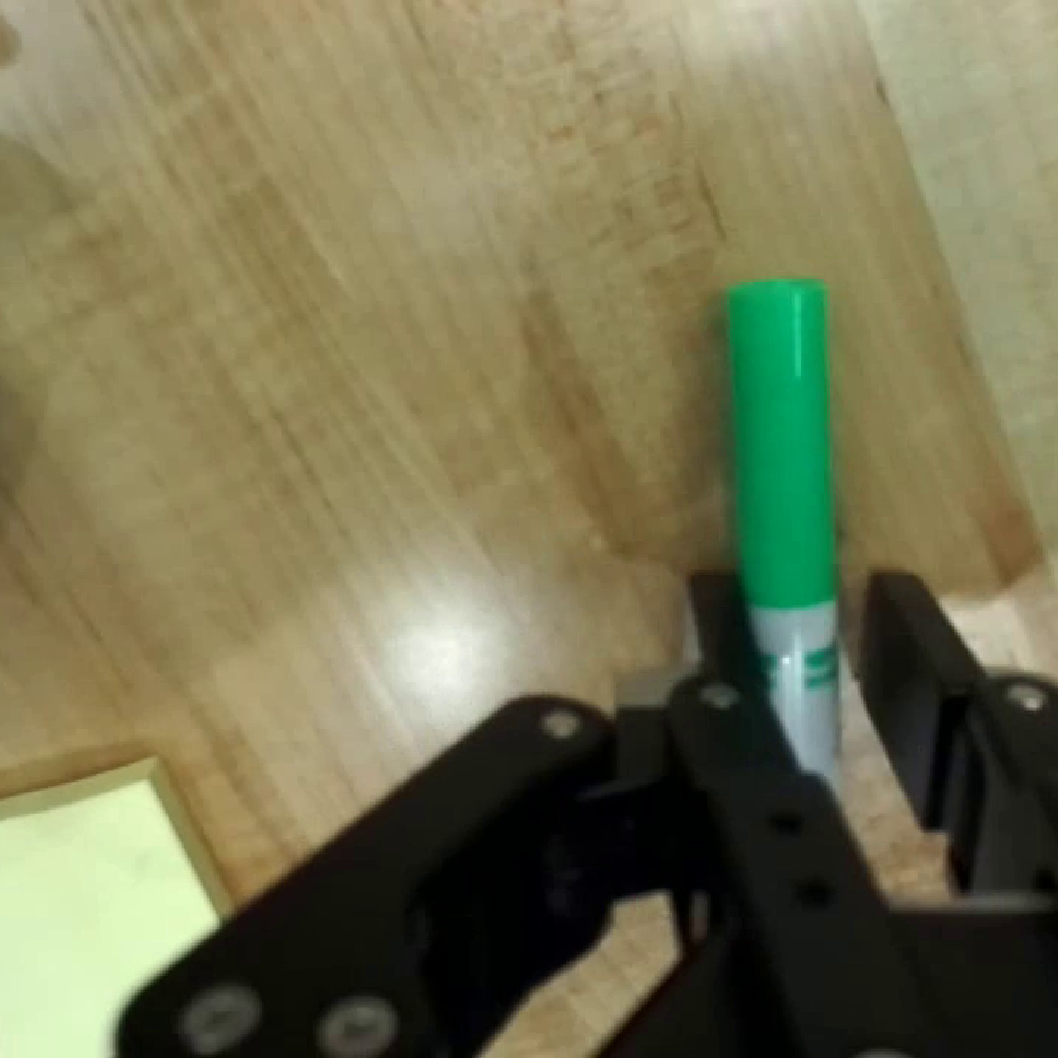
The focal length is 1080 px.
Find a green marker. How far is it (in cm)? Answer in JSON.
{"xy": [779, 310], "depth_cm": 13.9}
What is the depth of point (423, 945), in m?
0.090
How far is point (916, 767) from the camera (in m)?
0.143
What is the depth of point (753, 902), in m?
0.085
